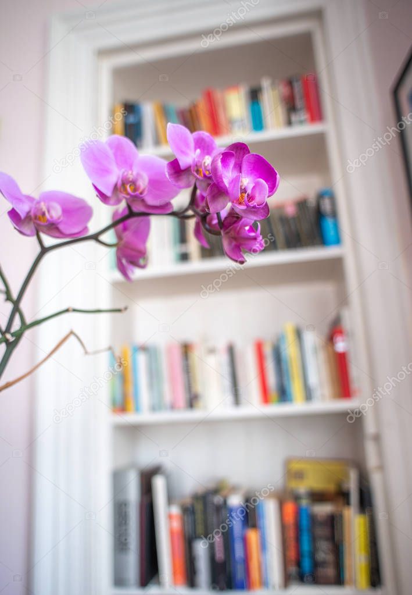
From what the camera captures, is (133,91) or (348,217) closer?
(348,217)

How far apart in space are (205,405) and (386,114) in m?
0.96

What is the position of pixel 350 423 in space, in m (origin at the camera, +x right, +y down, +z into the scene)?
(0.47, 0.41, 1.42)

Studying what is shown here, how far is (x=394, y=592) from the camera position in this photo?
40.6 inches

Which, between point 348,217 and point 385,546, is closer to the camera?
point 385,546

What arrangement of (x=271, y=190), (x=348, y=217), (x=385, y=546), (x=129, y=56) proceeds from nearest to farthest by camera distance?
(x=271, y=190), (x=385, y=546), (x=348, y=217), (x=129, y=56)

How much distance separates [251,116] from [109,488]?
1.22 metres

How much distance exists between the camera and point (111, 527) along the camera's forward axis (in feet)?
4.03

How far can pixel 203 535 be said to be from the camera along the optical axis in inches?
46.2

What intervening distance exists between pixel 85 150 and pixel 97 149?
1 centimetres

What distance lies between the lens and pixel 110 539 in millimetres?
1216

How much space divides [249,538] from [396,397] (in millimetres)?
526

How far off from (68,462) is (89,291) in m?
0.48

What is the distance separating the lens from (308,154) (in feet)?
4.85

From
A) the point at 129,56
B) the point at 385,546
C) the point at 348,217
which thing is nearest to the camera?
the point at 385,546

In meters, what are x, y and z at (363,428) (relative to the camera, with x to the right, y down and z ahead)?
(0.43, 0.36, 1.19)

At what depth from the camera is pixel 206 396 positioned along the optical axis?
1292 millimetres

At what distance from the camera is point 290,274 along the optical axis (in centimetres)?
143

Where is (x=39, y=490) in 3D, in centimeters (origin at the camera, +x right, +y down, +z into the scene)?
(-43, 50, 113)

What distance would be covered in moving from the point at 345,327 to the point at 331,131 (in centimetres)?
59

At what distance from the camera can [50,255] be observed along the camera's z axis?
4.07 ft

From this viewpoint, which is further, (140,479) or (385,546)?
(140,479)

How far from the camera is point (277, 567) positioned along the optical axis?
1.13 meters
